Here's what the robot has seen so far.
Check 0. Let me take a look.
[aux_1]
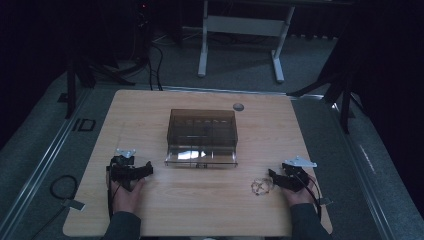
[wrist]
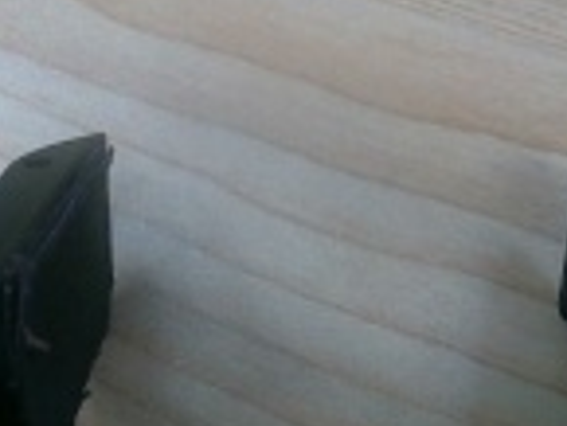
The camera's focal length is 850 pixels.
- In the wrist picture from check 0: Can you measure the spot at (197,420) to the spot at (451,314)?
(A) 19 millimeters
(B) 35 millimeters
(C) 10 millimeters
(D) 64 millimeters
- (B)
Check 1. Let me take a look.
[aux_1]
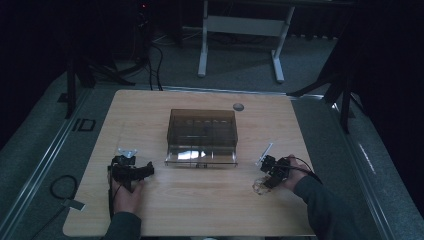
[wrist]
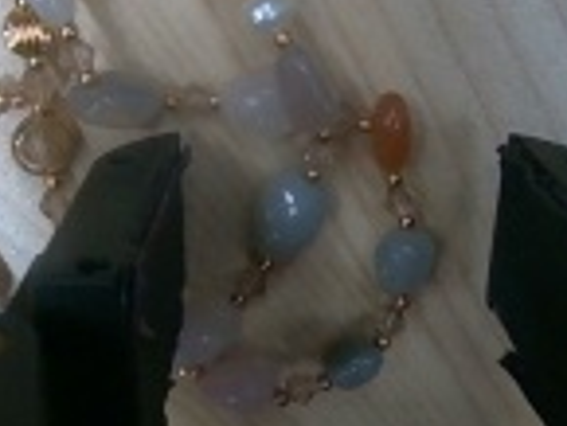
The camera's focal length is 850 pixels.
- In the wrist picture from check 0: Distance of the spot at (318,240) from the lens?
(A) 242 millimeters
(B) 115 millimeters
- (B)
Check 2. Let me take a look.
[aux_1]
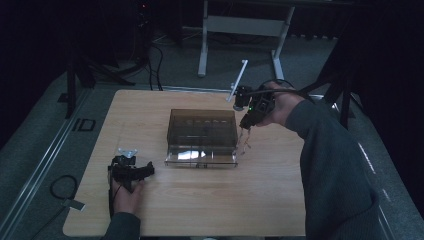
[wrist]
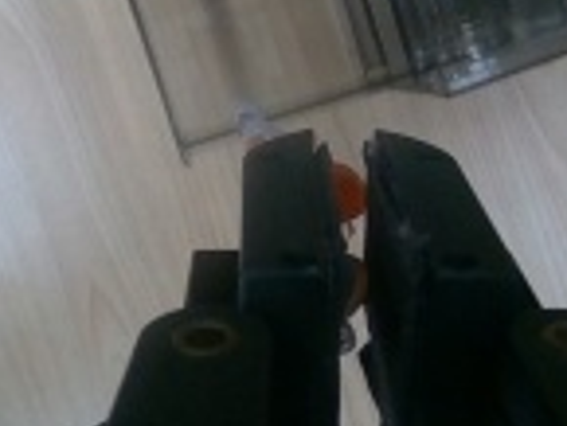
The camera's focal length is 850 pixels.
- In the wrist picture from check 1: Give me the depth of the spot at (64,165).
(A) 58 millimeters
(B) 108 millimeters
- (B)
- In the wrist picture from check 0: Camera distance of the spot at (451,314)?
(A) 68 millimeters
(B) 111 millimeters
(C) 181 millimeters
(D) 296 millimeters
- (B)
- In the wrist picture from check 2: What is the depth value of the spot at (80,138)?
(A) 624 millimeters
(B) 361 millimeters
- (B)
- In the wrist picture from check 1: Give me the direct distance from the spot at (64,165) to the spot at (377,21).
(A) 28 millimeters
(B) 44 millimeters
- (B)
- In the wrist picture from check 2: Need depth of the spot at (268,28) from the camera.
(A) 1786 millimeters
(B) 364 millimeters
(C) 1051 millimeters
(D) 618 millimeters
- (B)
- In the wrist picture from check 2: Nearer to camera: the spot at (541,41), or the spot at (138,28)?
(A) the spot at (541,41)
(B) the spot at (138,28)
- (A)
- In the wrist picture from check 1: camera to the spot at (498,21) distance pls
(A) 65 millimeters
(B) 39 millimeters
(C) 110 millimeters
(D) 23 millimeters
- (C)
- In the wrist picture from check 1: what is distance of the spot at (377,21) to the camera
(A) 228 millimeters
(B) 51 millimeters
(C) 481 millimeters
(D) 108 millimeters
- (D)
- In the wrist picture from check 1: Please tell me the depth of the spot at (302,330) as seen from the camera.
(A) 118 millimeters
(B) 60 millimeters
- (A)
